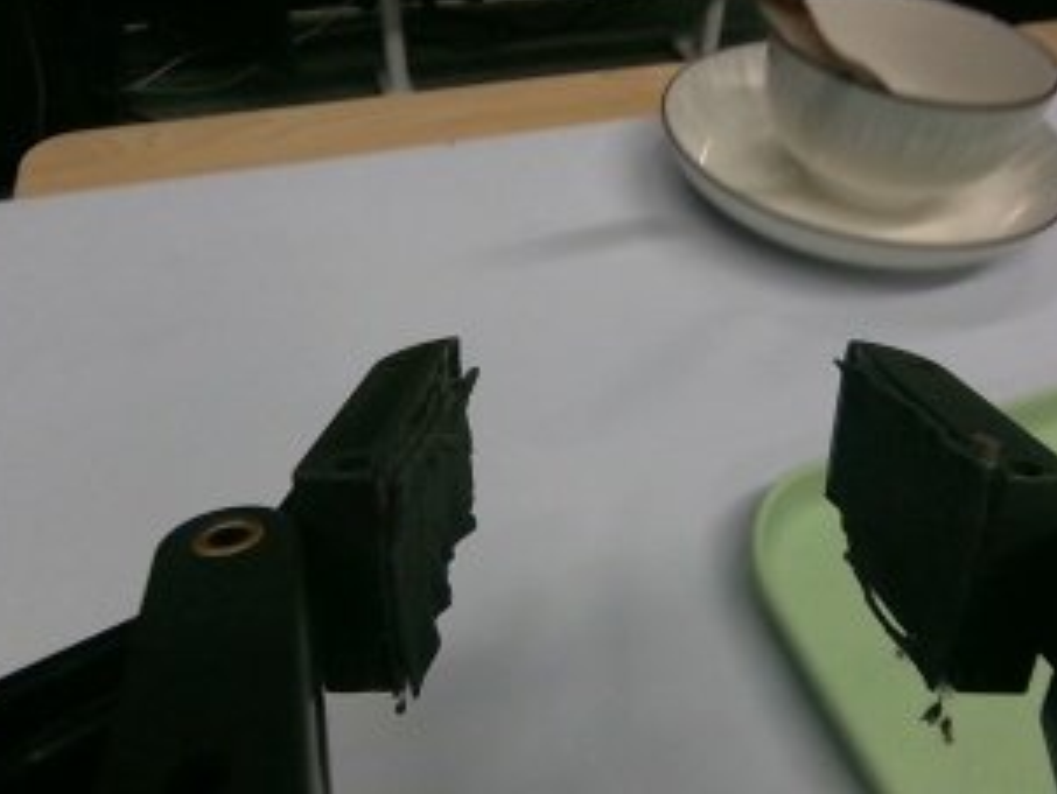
<question>Test: the bowl width greater than 160 mm? Answer yes or no.</question>
<answer>No</answer>
<question>Give the 3D distance separating the bowl located at (894, 145) and the white saucer located at (995, 201). In millimetres, please.</question>
<answer>74</answer>
